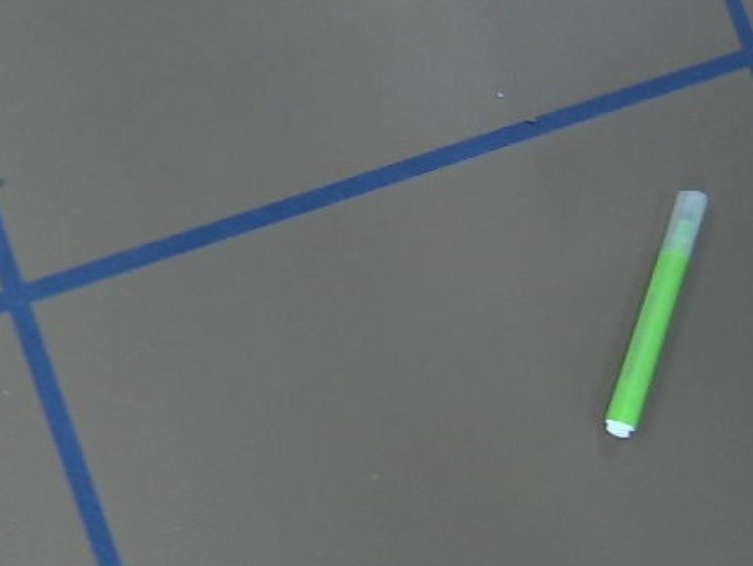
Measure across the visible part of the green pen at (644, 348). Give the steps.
True size ≈ 13.5 cm
Opposite edges: (616, 434), (696, 191)
Size in the image = √((696 - 616)² + (434 - 191)²) = 256 px
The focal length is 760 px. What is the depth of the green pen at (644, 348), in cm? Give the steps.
Depth = focal length · true size / size in the image = 760 · 13.5 / 256 = 40.1 cm
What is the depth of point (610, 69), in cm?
41.0
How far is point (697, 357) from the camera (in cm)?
40.7
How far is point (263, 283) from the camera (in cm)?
37.7
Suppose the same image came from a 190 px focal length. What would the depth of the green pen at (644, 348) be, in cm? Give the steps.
Depth = focal length · true size / size in the image = 190 · 13.5 / 256 = 10.0 cm
